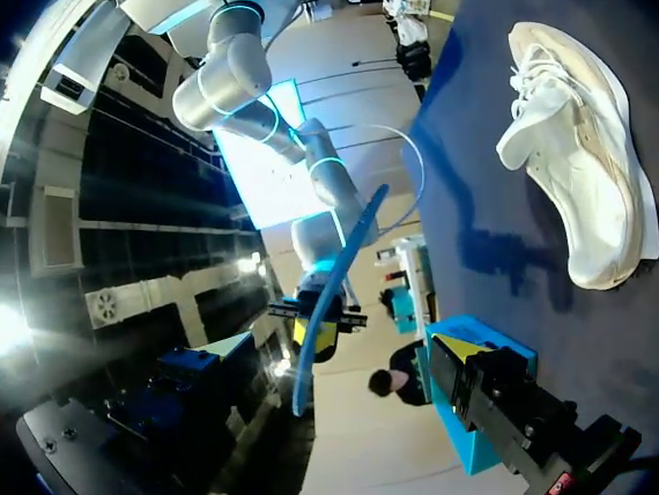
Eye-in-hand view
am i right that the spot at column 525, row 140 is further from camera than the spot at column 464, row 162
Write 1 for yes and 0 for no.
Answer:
0
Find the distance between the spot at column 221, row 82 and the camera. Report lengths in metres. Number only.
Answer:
0.31
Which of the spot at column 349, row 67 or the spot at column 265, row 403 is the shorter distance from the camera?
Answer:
spot at column 349, row 67
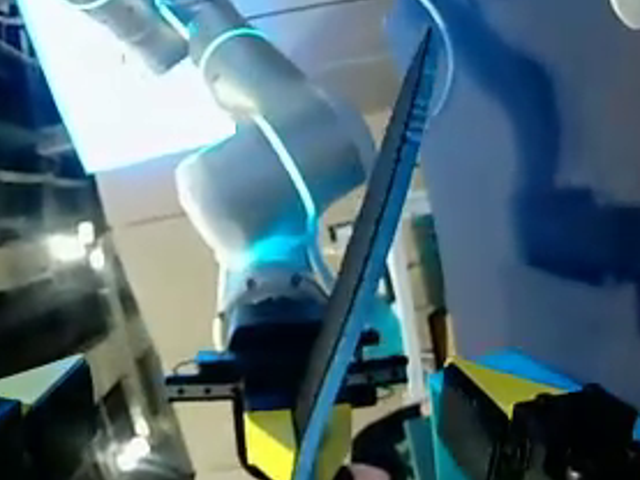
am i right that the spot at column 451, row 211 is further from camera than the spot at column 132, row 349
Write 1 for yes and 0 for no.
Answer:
0
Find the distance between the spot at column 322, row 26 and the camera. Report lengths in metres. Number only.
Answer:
2.05
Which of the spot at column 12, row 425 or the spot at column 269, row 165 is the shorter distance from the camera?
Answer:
spot at column 12, row 425
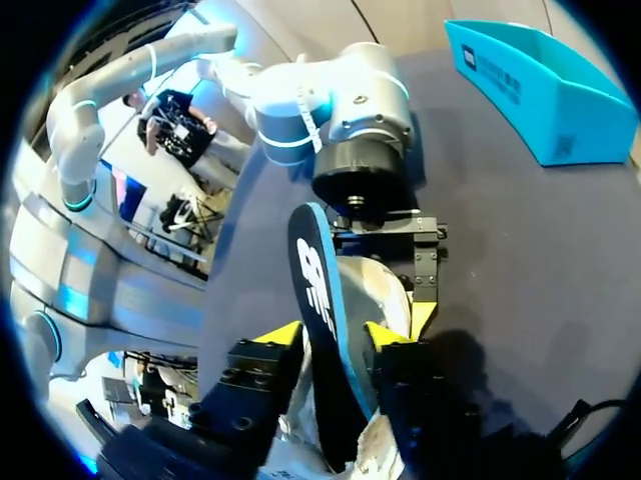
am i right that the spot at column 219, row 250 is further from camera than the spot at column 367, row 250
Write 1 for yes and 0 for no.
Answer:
1
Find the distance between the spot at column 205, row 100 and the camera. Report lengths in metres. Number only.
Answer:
1.33
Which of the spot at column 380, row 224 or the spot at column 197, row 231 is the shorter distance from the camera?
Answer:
spot at column 380, row 224
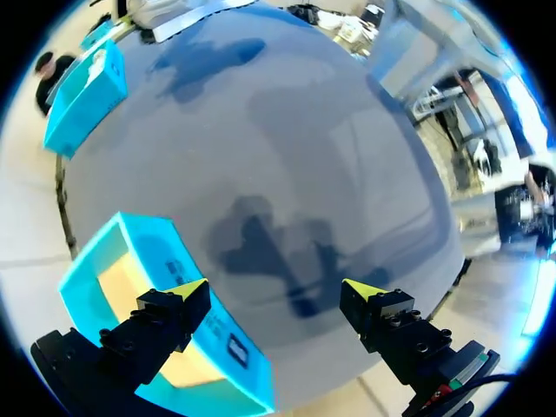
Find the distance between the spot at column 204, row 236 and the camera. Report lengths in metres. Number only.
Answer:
0.31
